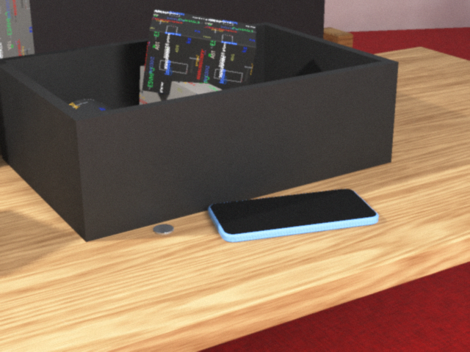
**Say the depth of the box at (197, 51). Use m. Answer in JSON.**
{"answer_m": 0.91}

**how much behind the coin at (163, 229) is the point at (122, 83)
Use m. Answer in JSON.**
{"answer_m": 0.22}

**Which has more distance from the camera: the point at (464, 149) or the phone at (291, 215)? Answer in JSON.**
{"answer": "point at (464, 149)"}

**Distance of the coin at (163, 229) relative to the phone at (291, 215) in m? Answer in JSON.**
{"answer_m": 0.13}

**Determine the distance from the point at (130, 97) to the box at (197, 51). Use m. Answer in JSON.**
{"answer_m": 0.15}

**Which sits in front relative to the camera, the point at (396, 109) or the point at (51, 218)? Answer in JSON.**
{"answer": "point at (51, 218)"}

**What is the depth separation between the point at (269, 284) and the point at (335, 110), the farther of the two in m? Answer in JSON.**
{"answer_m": 0.19}

**What's the camera's distance to the point at (130, 97) in m? Answer in JSON.**
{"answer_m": 1.01}

